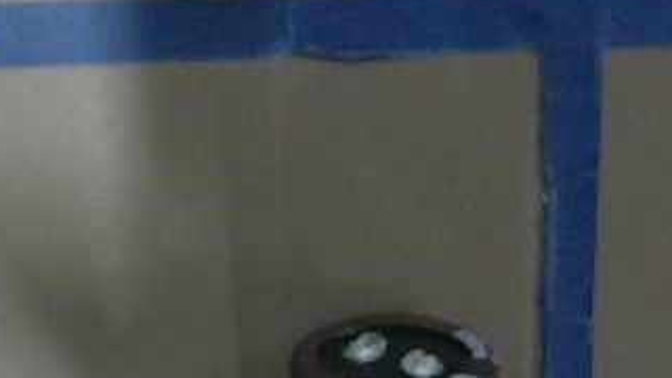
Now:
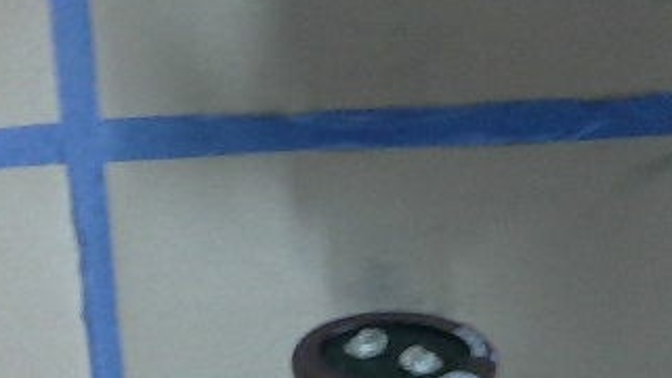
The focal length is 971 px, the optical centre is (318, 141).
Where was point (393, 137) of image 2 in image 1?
out of view
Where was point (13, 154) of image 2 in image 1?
[454, 33]
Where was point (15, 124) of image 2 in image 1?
out of view
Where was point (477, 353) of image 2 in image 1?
on the gripper
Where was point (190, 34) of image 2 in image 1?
out of view
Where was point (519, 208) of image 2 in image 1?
out of view
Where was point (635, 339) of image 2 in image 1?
out of view
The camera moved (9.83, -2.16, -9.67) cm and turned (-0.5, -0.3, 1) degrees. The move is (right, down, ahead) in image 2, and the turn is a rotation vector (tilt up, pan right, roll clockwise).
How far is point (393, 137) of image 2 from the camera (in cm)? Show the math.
Same point in image 1: out of view, so can't triangulate
Estimated depth ~ 24.5 cm
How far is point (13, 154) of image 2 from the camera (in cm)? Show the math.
Same point in image 1: (454, 33)
Lens distortion: small
Without the rotation = (454, 33) rotated by (0.5, 0.3, -1) degrees = (457, 22)
Shift in x = 457 - 13 = 444 px
Pixels from centre = 457 - 318 = 139 px
Depth = (focal length * move right - pixels from centre * move ahead) / shift = (971 * 9.83 - 139 * (-9.67)) / 444 = (9544.93 - (-1344.13)) / 444 = 10889.06 / 444 = 24.5 cm
